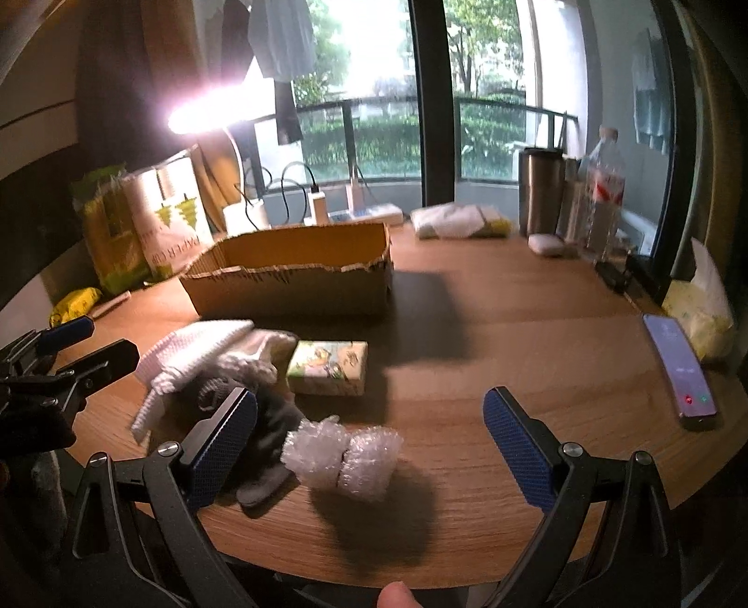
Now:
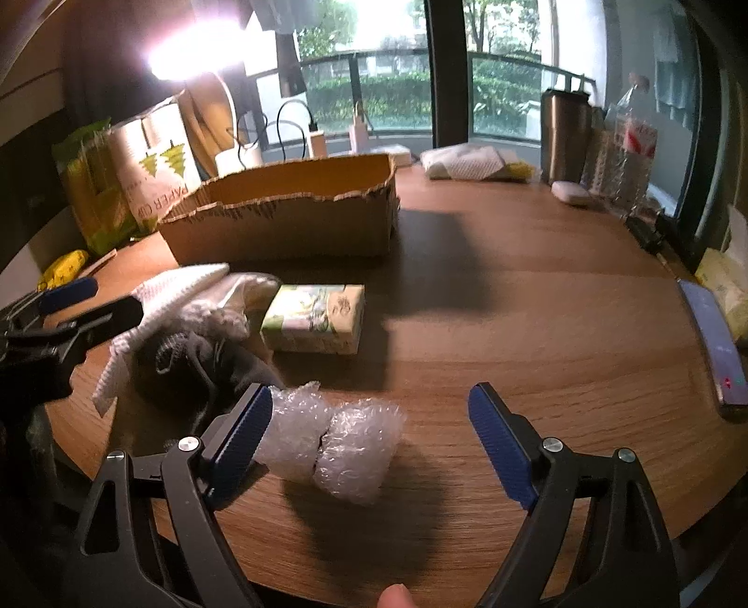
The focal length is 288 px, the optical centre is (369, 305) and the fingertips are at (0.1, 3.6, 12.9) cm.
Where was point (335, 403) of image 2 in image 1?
[351, 430]
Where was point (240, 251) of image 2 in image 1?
[256, 307]
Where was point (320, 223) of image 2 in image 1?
[329, 289]
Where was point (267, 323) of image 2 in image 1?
[292, 371]
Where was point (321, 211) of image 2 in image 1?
[330, 279]
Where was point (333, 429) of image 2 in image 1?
[351, 448]
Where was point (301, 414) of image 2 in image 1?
[329, 438]
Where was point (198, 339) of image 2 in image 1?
[236, 383]
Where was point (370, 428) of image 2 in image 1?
[378, 446]
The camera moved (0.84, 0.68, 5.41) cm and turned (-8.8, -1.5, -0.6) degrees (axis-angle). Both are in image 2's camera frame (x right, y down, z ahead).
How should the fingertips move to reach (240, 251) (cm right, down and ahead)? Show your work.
Match in image 1: (256, 307)
Lens distortion: too large to triangulate
Estimated depth: about 26.6 cm
Right of the camera: about -13.1 cm
Down from the camera: about -5.5 cm
Offset = (right, down, depth) - fingertips = (-13.1, -5.5, 26.6) - (0.1, 3.6, 12.9) = (-13.2, -9.1, 13.7) cm
Between the fingers? no
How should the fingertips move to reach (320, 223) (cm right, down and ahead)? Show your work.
Match in image 1: (329, 289)
Lens distortion: too large to triangulate
Estimated depth: about 23.3 cm
Right of the camera: about -4.2 cm
Down from the camera: about -6.9 cm
Offset = (right, down, depth) - fingertips = (-4.2, -6.9, 23.3) - (0.1, 3.6, 12.9) = (-4.3, -10.5, 10.4) cm
Between the fingers? no
